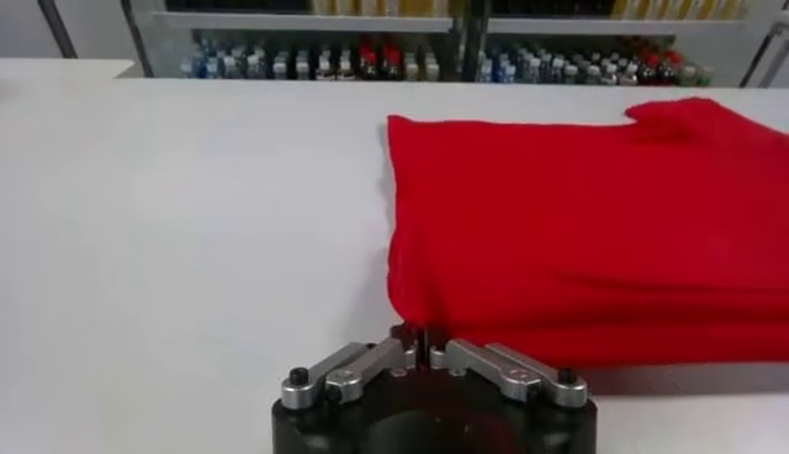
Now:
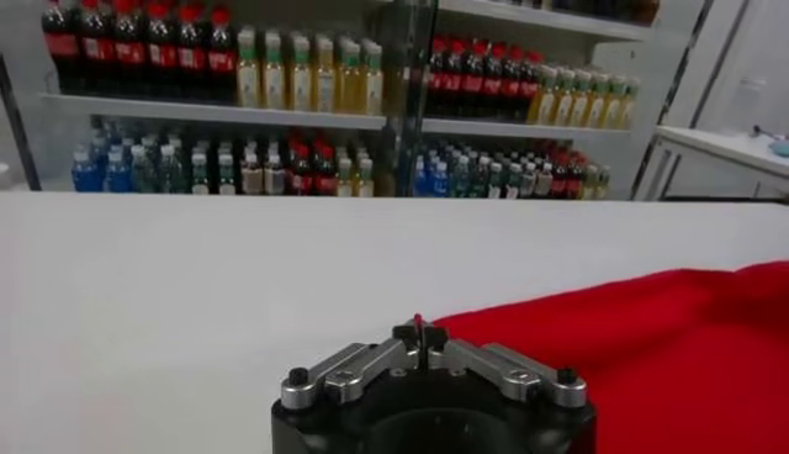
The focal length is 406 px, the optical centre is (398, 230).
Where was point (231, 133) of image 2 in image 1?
[308, 44]
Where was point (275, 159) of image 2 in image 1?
[346, 66]
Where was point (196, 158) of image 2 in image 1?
[277, 66]
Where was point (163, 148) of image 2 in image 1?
[249, 58]
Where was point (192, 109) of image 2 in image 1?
[271, 18]
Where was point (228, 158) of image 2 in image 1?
[304, 66]
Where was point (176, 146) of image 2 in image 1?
[260, 56]
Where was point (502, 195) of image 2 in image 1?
hidden
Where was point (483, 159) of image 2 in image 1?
[557, 62]
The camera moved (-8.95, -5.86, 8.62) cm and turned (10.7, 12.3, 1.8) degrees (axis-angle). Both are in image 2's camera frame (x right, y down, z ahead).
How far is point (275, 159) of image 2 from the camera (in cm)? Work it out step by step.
In image 1: (346, 66)
Lens distortion: small
Corrected for the turn = (346, 66) rotated by (-10.7, -12.3, -1.8) degrees = (255, 146)
Parallax in x = 255 - 275 = -20 px
Pixels from centre = 255 - 398 = -143 px
Depth = (focal length * move right - pixels from centre * move ahead) / parallax = (406 * (-8.95) - (-143) * 8.62) / (-20) = (-3633.7 - (-1232.66)) / (-20) = -2401.04 / (-20) = 120.1 cm
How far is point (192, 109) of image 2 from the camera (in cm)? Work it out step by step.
In image 1: (271, 18)
Lens distortion: small
Corrected for the turn = (271, 18) rotated by (-10.7, -12.3, -1.8) degrees = (176, 98)
Parallax in x = 176 - 192 = -16 px
Pixels from centre = 176 - 398 = -222 px
Depth = (focal length * move right - pixels from centre * move ahead) / parallax = (406 * (-8.95) - (-222) * 8.62) / (-16) = (-3633.7 - (-1913.64)) / (-16) = -1720.06 / (-16) = 107.5 cm
